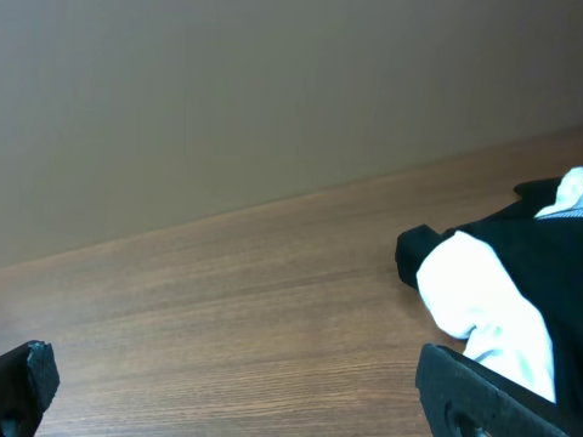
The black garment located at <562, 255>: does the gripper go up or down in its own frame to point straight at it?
In the tool frame, the vertical direction toward the black garment located at <562, 255> is down.
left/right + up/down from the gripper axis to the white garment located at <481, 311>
To line the gripper up with the white garment located at <481, 311> in its own frame, it should move 17.6 cm right and 10.9 cm down.
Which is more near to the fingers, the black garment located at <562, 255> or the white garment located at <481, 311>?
Looking at the black garment located at <562, 255> and the white garment located at <481, 311>, the one closer to the robot's fingers is the white garment.
